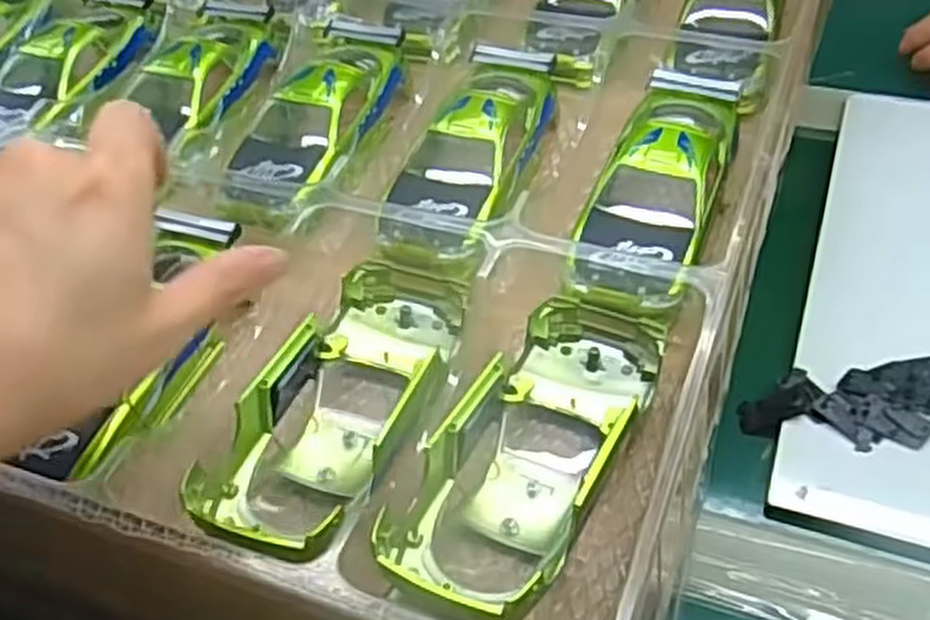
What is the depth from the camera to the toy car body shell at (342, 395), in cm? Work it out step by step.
Edges: (419, 273), (235, 543)
Physical span across the line of sight ≈ 11.7 cm
Span in pixels = √((419 - 235)² + (543 - 273)²) = 327 px
Focal length ≈ 870 px
Depth = focal length × physical span / span in pixels = 870 × 11.7 / 327 = 31.1 cm
